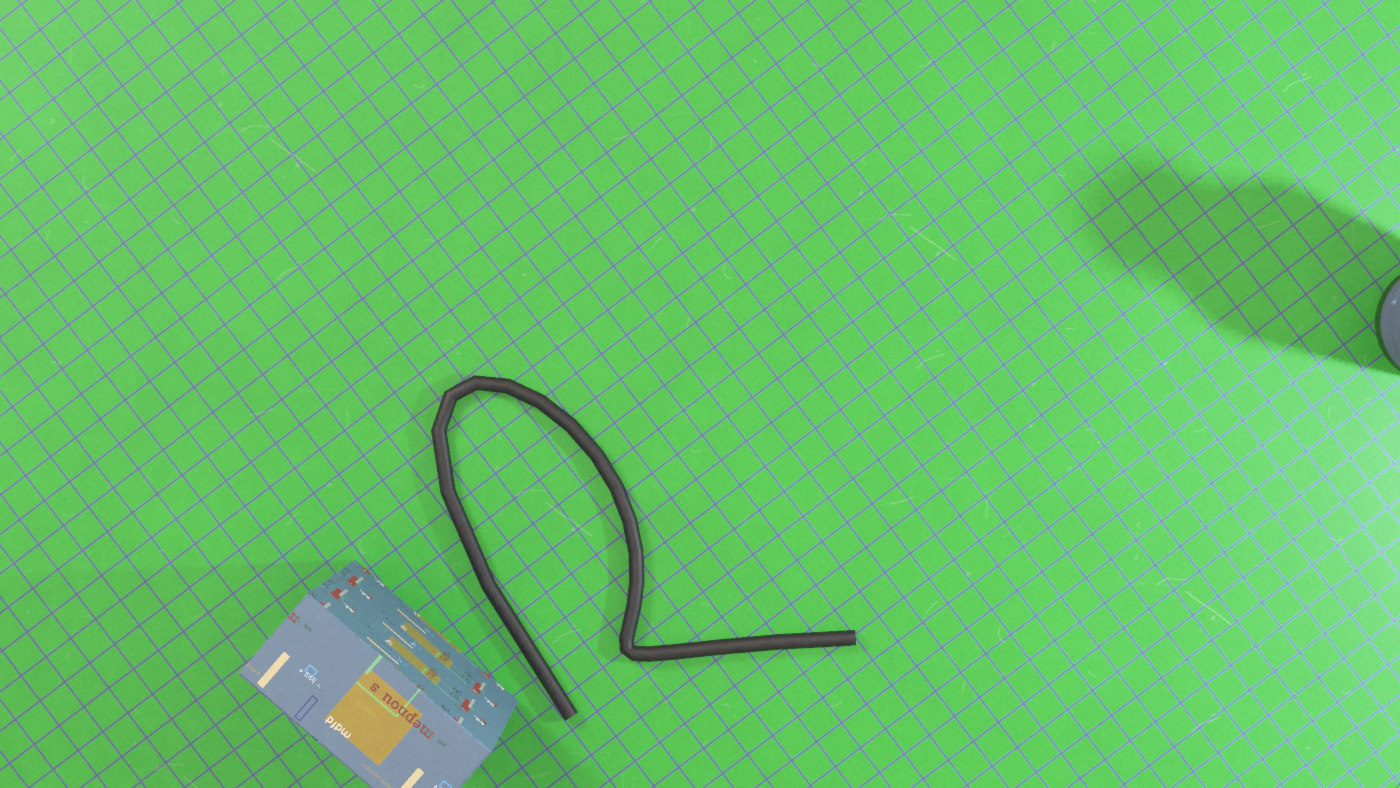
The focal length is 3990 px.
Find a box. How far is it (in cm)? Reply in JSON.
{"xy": [380, 686], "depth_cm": 145.8}
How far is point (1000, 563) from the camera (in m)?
1.635
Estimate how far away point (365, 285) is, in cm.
163.5
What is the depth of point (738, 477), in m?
1.636
